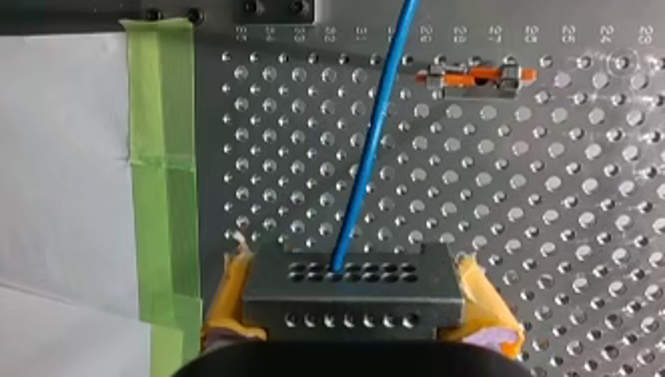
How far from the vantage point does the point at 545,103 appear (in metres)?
0.349

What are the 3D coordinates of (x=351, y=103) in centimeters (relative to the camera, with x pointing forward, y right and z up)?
(38.0, 1.2, 5.4)

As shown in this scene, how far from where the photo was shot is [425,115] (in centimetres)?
37.0

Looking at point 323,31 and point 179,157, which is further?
point 179,157

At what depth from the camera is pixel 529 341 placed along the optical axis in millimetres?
375

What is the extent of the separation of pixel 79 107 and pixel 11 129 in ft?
0.214

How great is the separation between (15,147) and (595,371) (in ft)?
1.433

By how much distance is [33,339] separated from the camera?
1.618ft

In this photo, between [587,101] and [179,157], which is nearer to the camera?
[587,101]

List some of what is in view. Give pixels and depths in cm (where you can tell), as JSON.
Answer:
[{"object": "grey connector", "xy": [351, 301]}, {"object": "blue cable", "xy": [383, 105]}, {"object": "orange-tipped clip", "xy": [477, 77], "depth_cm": 20.4}]

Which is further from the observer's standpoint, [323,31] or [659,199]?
[323,31]

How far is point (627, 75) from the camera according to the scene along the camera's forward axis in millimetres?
334

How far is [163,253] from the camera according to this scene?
0.438m

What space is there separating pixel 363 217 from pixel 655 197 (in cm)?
17.2

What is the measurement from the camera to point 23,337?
496 mm

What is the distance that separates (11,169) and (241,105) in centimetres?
20.0

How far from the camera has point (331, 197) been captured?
39.6 centimetres

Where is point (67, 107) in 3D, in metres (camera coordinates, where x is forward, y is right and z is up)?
(0.442, -0.192, 0.059)
